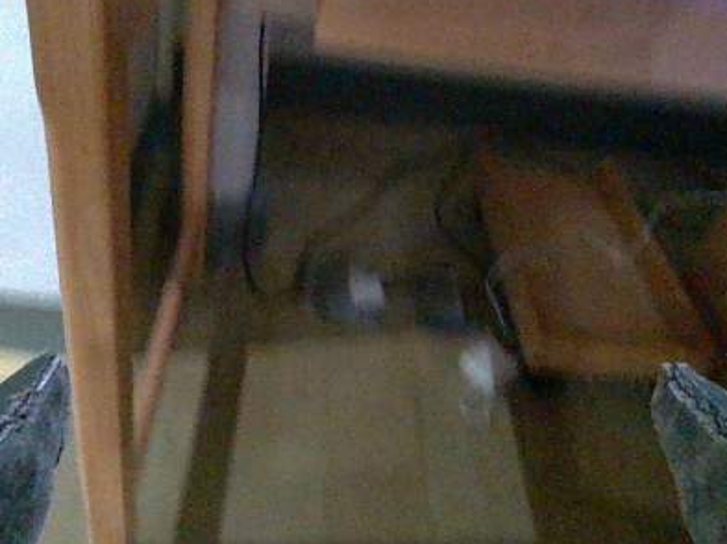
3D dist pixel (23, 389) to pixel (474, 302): 106cm
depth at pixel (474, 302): 113cm
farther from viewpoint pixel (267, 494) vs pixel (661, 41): pixel (267, 494)
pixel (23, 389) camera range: 9cm
